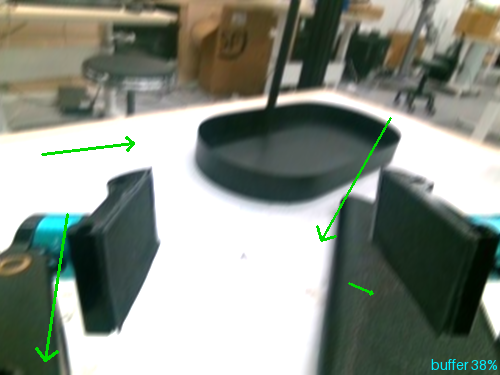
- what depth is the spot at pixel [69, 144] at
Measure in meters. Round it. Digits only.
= 0.3
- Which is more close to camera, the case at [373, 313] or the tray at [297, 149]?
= case
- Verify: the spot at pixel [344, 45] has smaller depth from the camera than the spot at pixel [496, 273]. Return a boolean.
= false
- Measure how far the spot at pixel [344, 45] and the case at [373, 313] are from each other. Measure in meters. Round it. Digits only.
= 2.8
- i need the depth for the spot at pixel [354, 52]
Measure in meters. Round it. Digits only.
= 3.6
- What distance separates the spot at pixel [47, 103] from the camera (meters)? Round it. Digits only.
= 2.0
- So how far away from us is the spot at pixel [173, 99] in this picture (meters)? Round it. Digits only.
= 2.4
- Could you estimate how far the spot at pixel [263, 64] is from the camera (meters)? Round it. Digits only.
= 2.7
